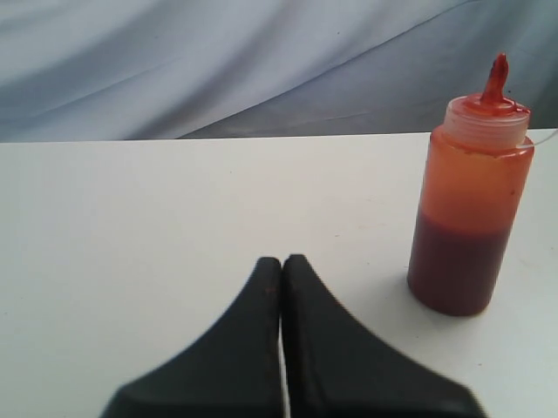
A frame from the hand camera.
The range from the camera to the bottle at [470, 196] is 30.7 centimeters.
The direct distance between the bottle at [470, 196] and the spot at [82, 230] works out to 40.3 centimeters.
From where the picture was taken, the spot at [82, 230] is about 48.9 centimeters away.
The spot at [64, 192] lies at roughly 56.6 centimeters from the camera.
